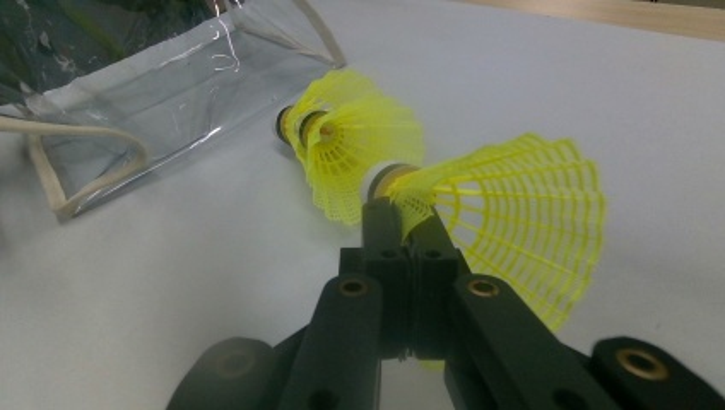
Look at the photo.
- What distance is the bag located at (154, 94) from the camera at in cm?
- 36.3 cm
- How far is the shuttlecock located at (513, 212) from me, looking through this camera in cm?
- 15.6 cm
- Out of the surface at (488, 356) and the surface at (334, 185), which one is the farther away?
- The surface at (334, 185)
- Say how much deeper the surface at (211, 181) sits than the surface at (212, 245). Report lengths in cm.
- 4.1 cm
